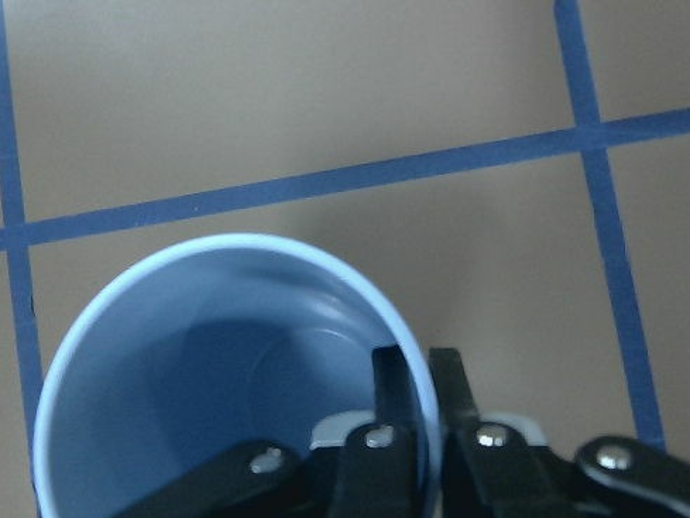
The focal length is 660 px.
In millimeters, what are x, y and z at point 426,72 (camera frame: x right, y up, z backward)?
(33, 74, -260)

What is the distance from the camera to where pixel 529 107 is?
25.4cm

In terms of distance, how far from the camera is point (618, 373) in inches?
9.74

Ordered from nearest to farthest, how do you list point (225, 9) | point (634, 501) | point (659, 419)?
1. point (634, 501)
2. point (659, 419)
3. point (225, 9)

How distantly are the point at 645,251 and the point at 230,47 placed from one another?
0.184 meters

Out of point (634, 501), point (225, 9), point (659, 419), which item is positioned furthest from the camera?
point (225, 9)

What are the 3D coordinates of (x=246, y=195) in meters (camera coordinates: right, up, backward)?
(-0.040, 0.026, -0.269)

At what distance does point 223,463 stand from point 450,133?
18.2 centimetres

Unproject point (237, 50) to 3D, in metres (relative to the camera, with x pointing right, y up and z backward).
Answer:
(-0.044, 0.086, -0.271)

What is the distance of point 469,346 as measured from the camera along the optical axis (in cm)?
25.5

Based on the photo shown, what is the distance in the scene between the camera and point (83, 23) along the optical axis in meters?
0.280

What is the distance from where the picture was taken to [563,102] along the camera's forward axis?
25.2 cm

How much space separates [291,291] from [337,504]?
0.358 feet

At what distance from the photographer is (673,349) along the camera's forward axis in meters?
0.245

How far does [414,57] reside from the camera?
261 mm

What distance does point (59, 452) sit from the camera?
147 mm

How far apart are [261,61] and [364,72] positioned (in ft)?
0.140

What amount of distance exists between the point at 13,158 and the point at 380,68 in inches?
6.26

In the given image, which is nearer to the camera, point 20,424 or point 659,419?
point 659,419

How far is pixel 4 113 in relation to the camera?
0.284 m

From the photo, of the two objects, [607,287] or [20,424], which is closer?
[607,287]

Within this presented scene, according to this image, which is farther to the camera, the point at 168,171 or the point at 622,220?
the point at 168,171

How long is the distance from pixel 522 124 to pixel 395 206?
5.9 centimetres
